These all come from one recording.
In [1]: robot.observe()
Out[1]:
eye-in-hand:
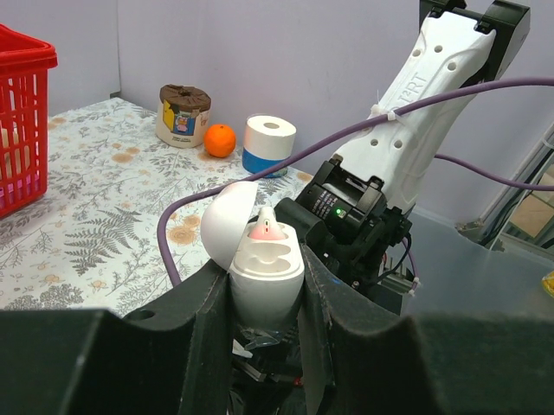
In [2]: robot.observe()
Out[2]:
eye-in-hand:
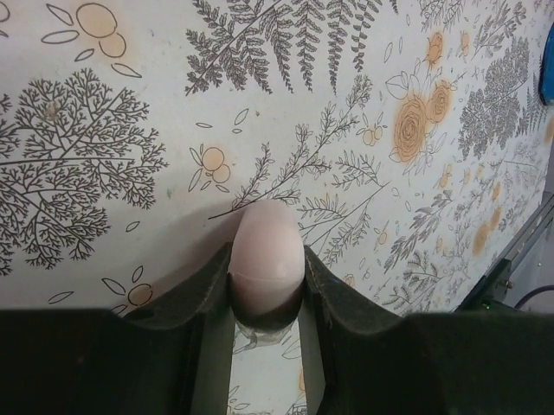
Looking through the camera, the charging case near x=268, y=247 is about 10.2cm away.
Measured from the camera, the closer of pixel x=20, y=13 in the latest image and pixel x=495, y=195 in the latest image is pixel x=20, y=13 in the latest image.
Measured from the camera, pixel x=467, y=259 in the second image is 36.4cm away.
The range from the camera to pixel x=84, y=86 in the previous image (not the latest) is 86.8cm.
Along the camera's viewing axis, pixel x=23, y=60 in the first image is 41.1cm out.
